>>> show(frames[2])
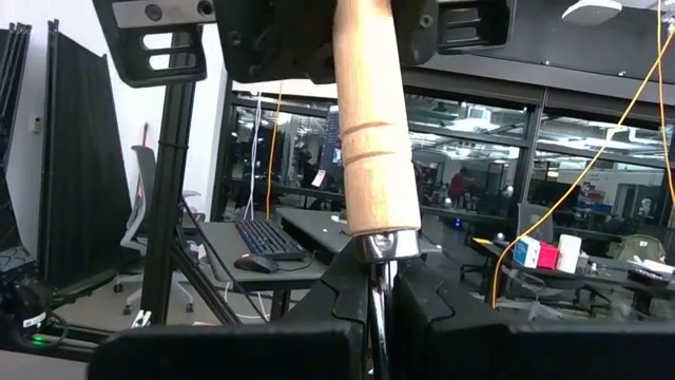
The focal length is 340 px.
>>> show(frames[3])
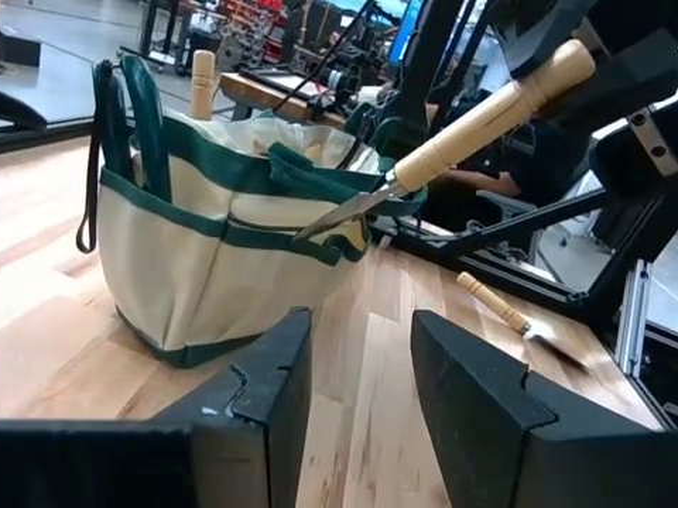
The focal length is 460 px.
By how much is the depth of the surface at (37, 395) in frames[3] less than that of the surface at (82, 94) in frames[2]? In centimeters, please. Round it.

220 cm

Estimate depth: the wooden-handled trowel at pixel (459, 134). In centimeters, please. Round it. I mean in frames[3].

21 cm

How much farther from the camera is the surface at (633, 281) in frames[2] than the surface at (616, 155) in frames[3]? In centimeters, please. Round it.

196 cm

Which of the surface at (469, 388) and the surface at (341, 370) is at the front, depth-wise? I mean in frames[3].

the surface at (469, 388)

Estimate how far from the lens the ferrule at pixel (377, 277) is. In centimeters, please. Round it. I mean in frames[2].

8 cm

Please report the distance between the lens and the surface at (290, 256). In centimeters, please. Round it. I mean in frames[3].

27 cm

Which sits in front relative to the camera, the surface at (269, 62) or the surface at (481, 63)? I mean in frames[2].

the surface at (269, 62)

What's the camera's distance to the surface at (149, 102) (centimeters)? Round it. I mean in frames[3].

24 cm

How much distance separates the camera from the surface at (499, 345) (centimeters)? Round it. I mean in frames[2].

4 cm

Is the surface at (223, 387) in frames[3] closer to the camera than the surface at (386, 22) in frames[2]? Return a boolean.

true

